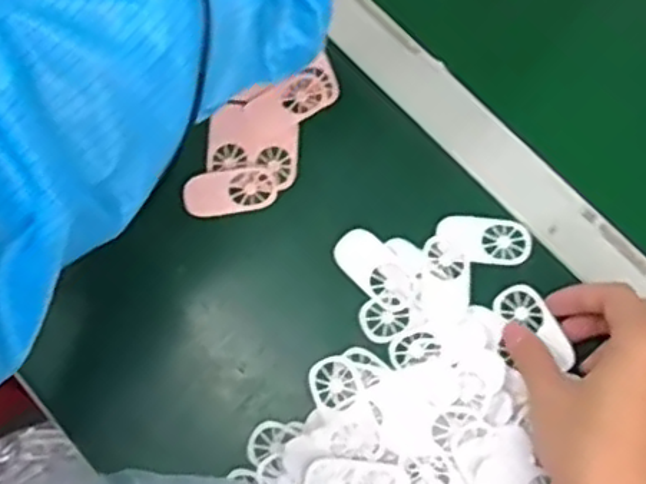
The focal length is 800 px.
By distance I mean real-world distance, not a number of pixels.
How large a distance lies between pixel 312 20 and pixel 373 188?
0.426ft

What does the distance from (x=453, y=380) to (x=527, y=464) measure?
0.203 feet

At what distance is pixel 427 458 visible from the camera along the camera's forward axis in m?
0.452

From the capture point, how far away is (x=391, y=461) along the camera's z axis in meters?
0.451

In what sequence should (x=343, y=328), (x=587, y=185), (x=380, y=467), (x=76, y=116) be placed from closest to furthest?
1. (x=76, y=116)
2. (x=380, y=467)
3. (x=343, y=328)
4. (x=587, y=185)

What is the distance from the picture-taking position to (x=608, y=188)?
2.075 feet

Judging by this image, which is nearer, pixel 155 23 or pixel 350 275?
pixel 155 23

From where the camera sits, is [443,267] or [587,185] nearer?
[443,267]

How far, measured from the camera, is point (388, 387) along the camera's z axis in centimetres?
46.3

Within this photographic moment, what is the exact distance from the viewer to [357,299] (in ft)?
1.633

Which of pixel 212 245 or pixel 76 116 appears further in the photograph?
pixel 212 245

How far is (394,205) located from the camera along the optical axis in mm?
517

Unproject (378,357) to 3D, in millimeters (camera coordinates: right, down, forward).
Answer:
(34, 70, 485)

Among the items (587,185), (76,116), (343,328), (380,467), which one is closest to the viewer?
(76,116)

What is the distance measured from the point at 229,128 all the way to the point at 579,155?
28.9cm

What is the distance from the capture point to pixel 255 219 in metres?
0.513

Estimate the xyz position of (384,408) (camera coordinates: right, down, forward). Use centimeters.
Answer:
(3.5, 9.5, 45.9)

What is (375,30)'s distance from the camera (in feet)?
1.774

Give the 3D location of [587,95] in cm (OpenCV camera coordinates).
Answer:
(21.1, -11.7, 64.0)

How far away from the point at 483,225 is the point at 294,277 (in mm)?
125

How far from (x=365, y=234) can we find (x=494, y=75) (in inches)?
8.88

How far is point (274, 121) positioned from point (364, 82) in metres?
0.067

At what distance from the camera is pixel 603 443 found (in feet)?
1.286
